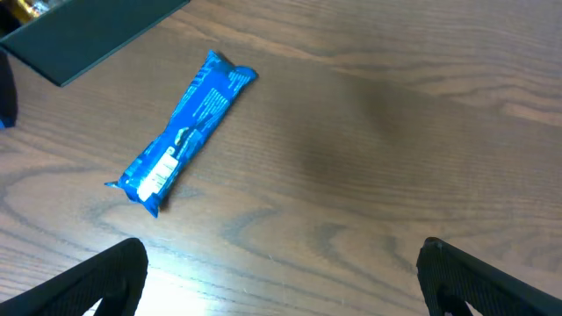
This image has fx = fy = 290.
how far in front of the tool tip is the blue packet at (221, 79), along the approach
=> Approx. 22.0 cm.
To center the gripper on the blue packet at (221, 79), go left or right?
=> Left.
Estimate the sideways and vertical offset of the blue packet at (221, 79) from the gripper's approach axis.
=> 5.8 cm to the left, 2.3 cm up.
